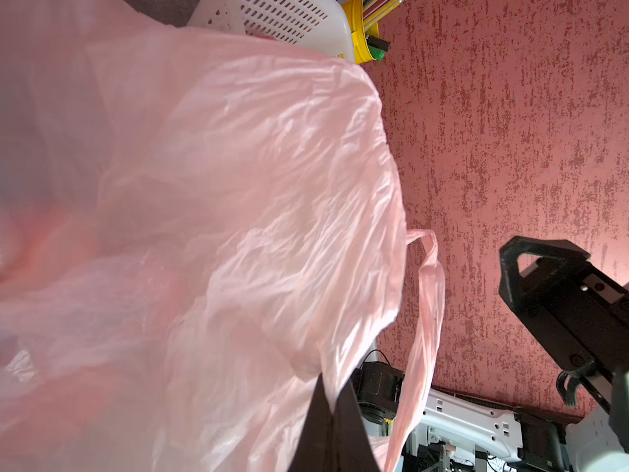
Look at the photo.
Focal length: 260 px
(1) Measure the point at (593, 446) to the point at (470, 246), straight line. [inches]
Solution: 16.9
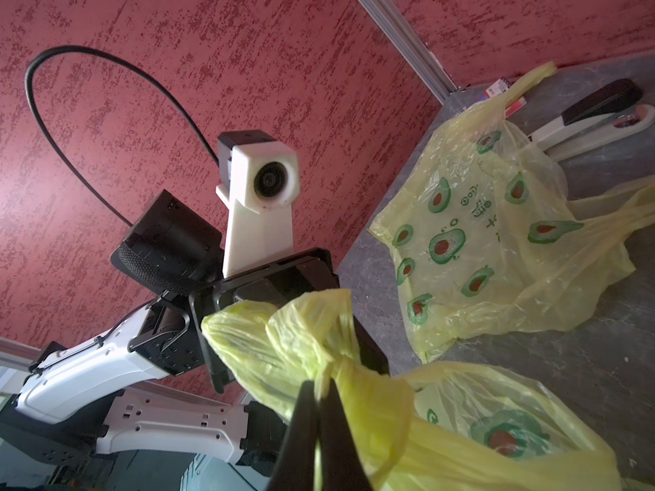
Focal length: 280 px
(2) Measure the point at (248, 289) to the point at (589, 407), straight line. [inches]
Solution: 13.6
